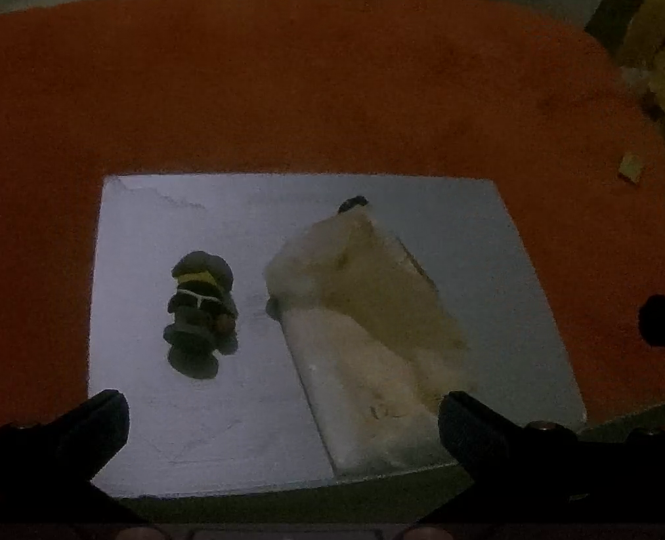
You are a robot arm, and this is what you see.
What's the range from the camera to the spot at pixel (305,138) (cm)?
Around 48.1 centimeters.
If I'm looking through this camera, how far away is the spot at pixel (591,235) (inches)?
The spot at pixel (591,235) sits about 20.0 inches away.
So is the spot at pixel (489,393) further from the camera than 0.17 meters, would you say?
yes
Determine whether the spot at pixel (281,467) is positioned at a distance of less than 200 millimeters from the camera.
no
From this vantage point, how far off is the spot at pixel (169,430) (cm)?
The depth is 27.0 centimeters.
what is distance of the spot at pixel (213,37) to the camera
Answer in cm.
The depth is 55.1 centimeters.
